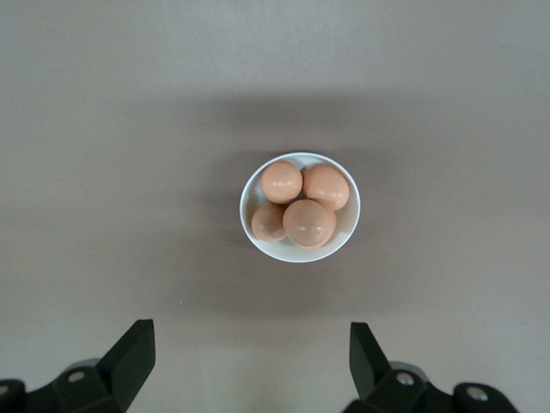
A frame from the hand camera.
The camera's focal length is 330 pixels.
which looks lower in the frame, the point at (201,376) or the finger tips The point at (201,376).
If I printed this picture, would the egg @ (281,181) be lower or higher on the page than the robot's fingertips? Higher.
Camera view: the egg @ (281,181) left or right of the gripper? Right.
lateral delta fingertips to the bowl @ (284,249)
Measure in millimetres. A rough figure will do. Right: 20 millimeters.
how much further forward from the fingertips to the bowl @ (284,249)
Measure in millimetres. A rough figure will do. 196 millimeters.
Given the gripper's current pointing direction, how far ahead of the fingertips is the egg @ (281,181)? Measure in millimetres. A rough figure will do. 159 millimeters.
